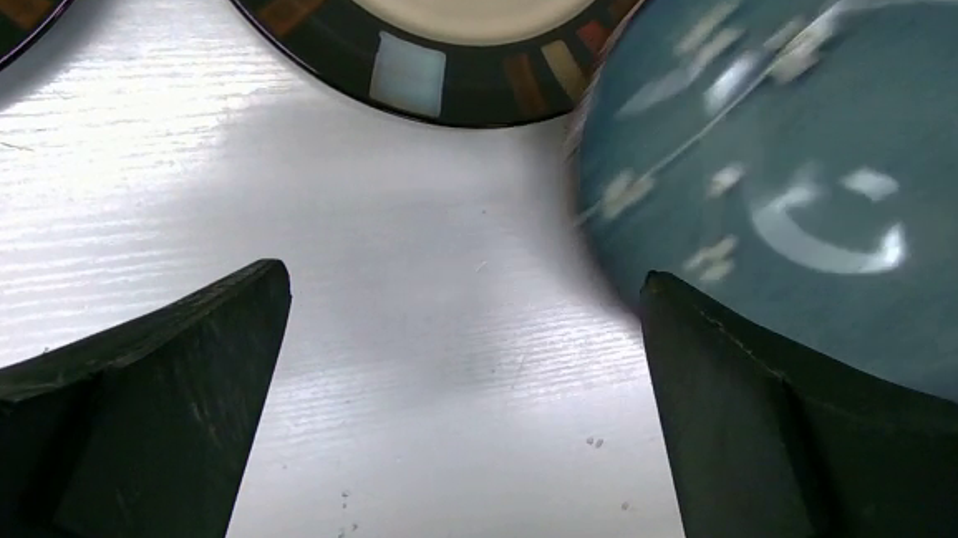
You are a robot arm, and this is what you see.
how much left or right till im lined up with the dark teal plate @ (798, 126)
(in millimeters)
104 mm right.
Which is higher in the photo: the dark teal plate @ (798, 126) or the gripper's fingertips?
The dark teal plate @ (798, 126).
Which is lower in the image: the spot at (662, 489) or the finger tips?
The spot at (662, 489).
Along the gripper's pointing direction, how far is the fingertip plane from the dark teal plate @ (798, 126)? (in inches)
2.7 in.
